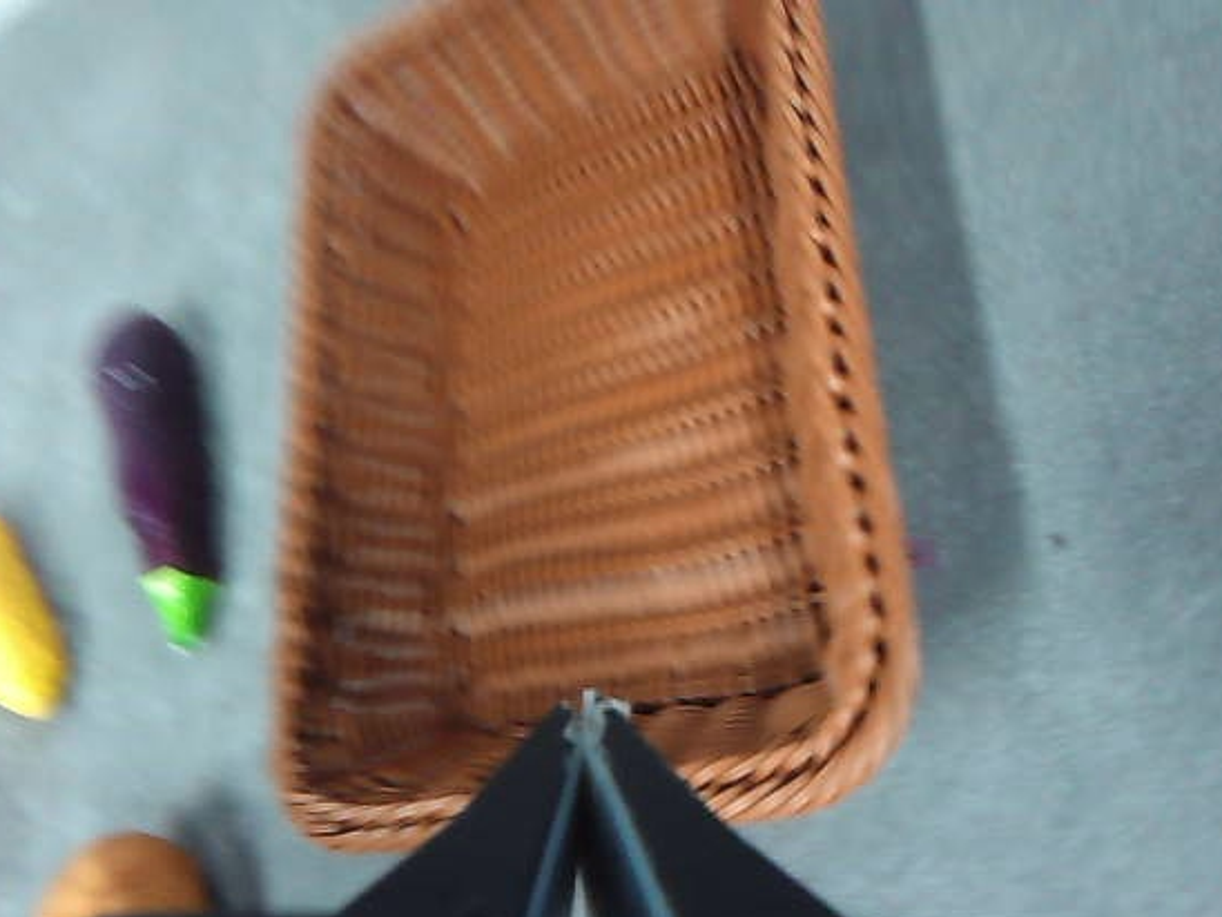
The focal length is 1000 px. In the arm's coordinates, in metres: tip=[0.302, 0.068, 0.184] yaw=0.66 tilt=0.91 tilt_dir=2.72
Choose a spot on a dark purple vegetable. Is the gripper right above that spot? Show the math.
Dark purple vegetable: pixel (148, 384)
Where the gripper would land: (918, 845)
Gap right in the image ≈ -0.298 m
Gap up in the image ≈ 0.202 m
Image right, in the arm's axes = (cos(yaw), sin(yaw)) = (cos(0.66), sin(0.66)) = (0.790, 0.613)
Image up, in the arm's axes = (-sin(yaw), cos(yaw)) = (-0.613, 0.790)
Move = gap right * image right + gap up * image up = -0.298 * (0.790, 0.613) + 0.202 * (-0.613, 0.790) = (-0.359, -0.023) m
New position = tip + move = (0.302, 0.068) + (-0.359, -0.023) = (-0.057, 0.045) m
Distance to move = sqrt((-0.359)^2 + (-0.023)^2) = 0.360 m
Lined up (within 0.02 m)? 0.360 >= 0.02, so no
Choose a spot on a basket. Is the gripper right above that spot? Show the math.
Basket: pixel (589, 458)
Where the gripper would land: (918, 845)
Gap right in the image ≈ -0.090 m
Gap up in the image ≈ 0.128 m
Image right, in the arm's axes = (cos(yaw), sin(yaw)) = (cos(0.66), sin(0.66)) = (0.790, 0.613)
Image up, in the arm's axes = (-sin(yaw), cos(yaw)) = (-0.613, 0.790)
Move = gap right * image right + gap up * image up = -0.090 * (0.790, 0.613) + 0.128 * (-0.613, 0.790) = (-0.150, 0.046) m
New position = tip + move = (0.302, 0.068) + (-0.150, 0.046) = (0.152, 0.114) m
Distance to move = sqrt((-0.150)^2 + 0.046^2) = 0.157 m
Lined up (within 0.02 m)? 0.157 >= 0.02, so no
